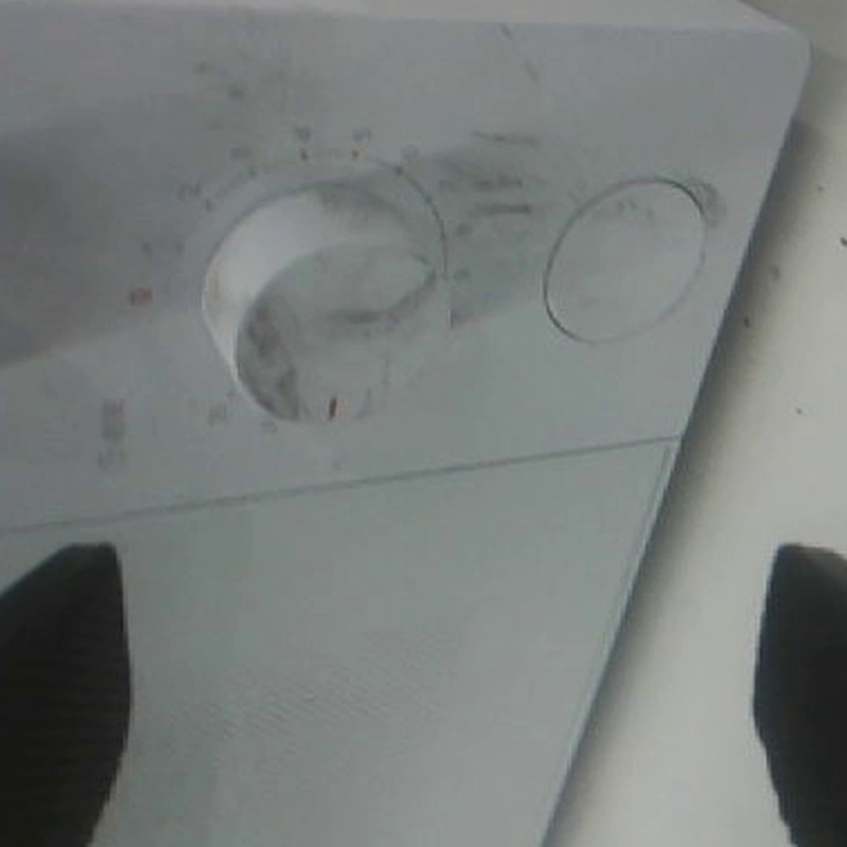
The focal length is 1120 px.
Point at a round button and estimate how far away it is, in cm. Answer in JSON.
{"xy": [626, 258], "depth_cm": 21.2}
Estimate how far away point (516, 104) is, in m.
0.18
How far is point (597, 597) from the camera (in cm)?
27.0
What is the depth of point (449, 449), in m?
0.22
